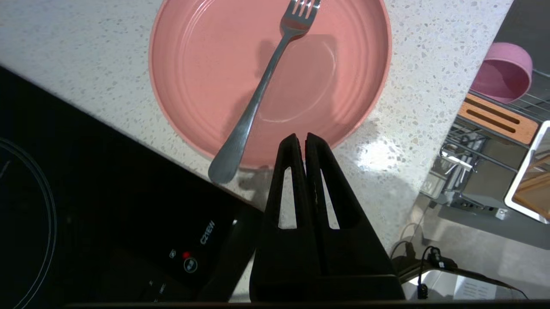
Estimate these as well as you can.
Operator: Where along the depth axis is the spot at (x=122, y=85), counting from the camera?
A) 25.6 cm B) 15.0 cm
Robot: A
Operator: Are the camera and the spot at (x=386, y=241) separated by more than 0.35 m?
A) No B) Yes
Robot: A
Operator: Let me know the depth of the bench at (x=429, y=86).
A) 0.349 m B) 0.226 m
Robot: B
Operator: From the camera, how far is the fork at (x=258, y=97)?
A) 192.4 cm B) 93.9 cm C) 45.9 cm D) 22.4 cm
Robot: D
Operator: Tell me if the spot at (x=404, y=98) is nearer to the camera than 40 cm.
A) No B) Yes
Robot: B
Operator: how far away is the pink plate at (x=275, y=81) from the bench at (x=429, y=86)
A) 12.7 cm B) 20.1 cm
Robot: A
